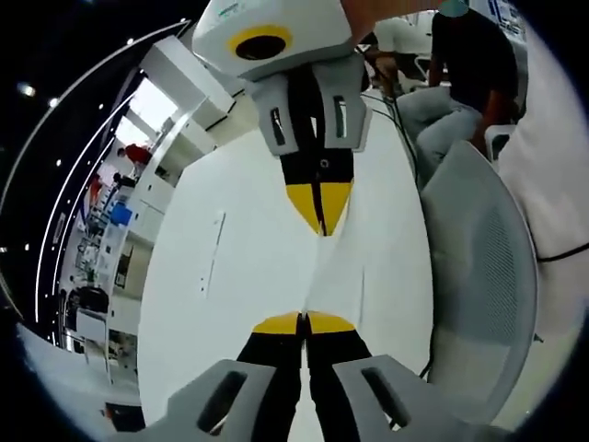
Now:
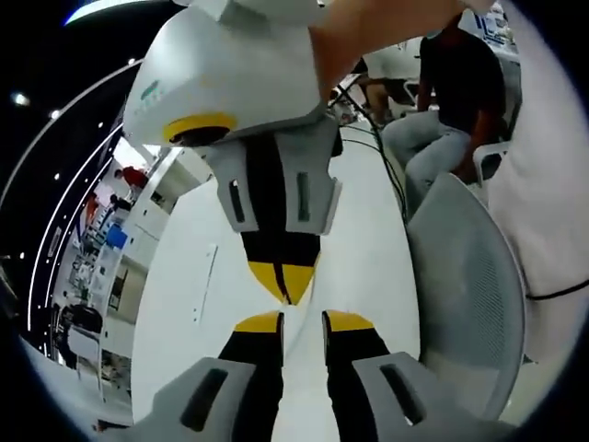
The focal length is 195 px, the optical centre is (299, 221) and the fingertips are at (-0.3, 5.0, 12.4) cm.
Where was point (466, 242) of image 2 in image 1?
[481, 209]
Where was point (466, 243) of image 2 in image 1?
[481, 210]
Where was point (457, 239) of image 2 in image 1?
[473, 206]
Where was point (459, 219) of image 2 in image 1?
[475, 186]
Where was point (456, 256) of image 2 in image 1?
[470, 222]
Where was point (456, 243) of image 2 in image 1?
[471, 210]
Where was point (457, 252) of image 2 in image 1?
[471, 218]
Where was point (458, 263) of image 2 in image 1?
[472, 230]
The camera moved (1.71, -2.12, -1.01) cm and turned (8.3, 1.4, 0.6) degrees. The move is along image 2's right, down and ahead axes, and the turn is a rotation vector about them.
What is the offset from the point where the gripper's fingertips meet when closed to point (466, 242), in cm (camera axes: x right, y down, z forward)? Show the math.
Same point in image 1: (481, 209)
Lens distortion: too large to triangulate
Depth by eye ~ 20.8 cm
Right of the camera ~ 24.7 cm
Down from the camera ~ 3.2 cm
From the fingertips = (right, down, depth) - fingertips = (24.7, 3.2, 20.8) - (-0.3, 5.0, 12.4) = (25.0, -1.8, 8.4) cm
Between the fingers? no
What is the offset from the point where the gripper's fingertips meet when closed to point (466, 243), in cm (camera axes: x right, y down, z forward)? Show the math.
Same point in image 1: (481, 210)
Lens distortion: too large to triangulate
Depth by eye ~ 20.8 cm
Right of the camera ~ 24.7 cm
Down from the camera ~ 3.3 cm
From the fingertips = (right, down, depth) - fingertips = (24.7, 3.3, 20.8) - (-0.3, 5.0, 12.4) = (25.0, -1.7, 8.4) cm
Between the fingers? no
